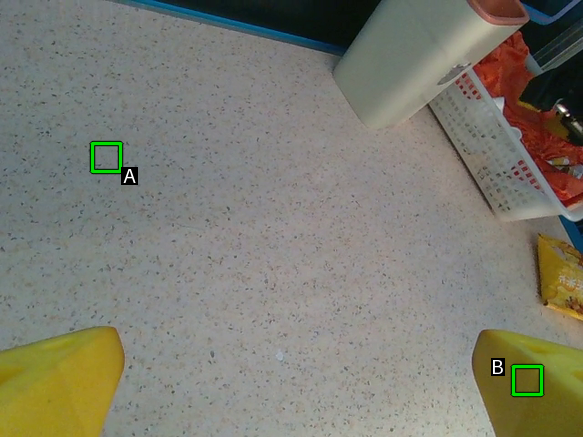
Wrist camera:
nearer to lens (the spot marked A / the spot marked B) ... The spot marked B.
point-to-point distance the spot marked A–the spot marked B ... 35.2 cm.
